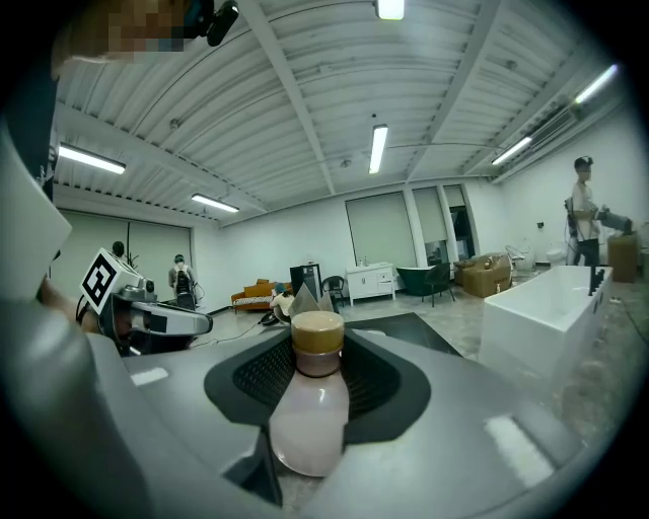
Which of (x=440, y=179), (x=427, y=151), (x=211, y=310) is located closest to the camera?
(x=427, y=151)

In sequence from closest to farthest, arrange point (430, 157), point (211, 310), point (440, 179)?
1. point (430, 157)
2. point (440, 179)
3. point (211, 310)

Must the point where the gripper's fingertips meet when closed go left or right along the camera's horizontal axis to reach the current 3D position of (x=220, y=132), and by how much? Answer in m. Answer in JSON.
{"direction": "left", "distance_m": 1.236}

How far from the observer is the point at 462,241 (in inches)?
121.62

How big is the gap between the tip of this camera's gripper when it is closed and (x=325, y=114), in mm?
2212

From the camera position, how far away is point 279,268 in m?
3.948

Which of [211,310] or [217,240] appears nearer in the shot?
[211,310]

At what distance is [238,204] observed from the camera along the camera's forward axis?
348.5 cm

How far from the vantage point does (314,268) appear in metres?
3.064

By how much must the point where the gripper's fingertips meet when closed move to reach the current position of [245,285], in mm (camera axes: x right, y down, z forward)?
(-2259, 784, 4043)

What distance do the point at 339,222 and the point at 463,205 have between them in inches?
131.31

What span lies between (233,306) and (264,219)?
248.1cm

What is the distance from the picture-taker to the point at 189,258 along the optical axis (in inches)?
131.17

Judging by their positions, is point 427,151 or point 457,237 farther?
point 457,237

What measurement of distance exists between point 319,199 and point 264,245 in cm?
194.7

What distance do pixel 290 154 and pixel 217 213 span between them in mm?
2929

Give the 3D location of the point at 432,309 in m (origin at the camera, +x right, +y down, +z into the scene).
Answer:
(1.721, 0.842, 2.068)

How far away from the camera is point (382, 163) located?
2707mm

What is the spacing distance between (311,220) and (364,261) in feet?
5.402

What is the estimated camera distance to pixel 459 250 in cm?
311.7

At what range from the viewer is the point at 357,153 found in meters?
2.310

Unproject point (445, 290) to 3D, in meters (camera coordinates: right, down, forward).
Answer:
(2.533, 0.704, 2.668)

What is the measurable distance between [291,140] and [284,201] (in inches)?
79.60

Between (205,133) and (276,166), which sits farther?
(276,166)

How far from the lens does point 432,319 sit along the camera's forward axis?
5.833ft

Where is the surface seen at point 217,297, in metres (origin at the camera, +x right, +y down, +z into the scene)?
(-3.086, 1.189, 3.865)

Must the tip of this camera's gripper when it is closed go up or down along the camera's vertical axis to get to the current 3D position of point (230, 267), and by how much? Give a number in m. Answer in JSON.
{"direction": "down", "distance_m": 0.265}
